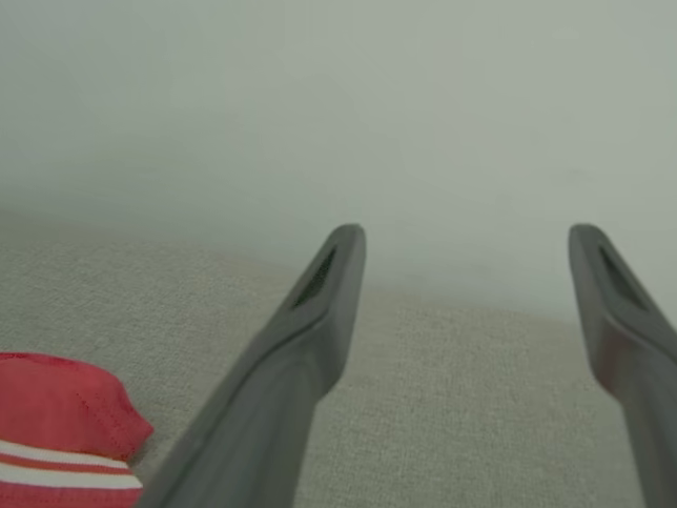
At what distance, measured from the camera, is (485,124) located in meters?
0.468

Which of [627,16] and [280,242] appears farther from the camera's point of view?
[280,242]

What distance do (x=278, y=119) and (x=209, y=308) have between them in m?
0.241

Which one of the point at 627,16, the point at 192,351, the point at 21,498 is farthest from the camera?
the point at 627,16

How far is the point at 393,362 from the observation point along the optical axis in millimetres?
318

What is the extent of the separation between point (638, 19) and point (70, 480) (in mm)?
482

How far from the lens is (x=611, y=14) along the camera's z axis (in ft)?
1.273

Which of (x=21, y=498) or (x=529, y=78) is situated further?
(x=529, y=78)

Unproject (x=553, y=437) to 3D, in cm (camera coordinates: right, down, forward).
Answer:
(11.8, 10.3, 27.4)

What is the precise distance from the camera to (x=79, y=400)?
23.7cm

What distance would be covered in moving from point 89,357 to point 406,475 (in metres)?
0.176

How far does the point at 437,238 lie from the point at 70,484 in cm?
39.5

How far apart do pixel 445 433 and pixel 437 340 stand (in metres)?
0.080

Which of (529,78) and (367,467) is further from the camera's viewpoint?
(529,78)

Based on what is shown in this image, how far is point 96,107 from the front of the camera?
57.6 centimetres

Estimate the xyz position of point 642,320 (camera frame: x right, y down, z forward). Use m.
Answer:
(0.046, 0.011, 0.071)

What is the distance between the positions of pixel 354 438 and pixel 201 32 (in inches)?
16.00

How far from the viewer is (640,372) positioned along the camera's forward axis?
0.067 meters

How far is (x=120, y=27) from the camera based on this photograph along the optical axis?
0.526 metres

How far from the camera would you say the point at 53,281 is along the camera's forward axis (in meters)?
0.363

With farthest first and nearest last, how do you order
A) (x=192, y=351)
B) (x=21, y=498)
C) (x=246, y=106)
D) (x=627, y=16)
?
(x=246, y=106) > (x=627, y=16) > (x=192, y=351) > (x=21, y=498)

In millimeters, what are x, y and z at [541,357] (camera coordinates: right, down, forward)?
(138, 72, 337)

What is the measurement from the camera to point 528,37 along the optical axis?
0.418 m
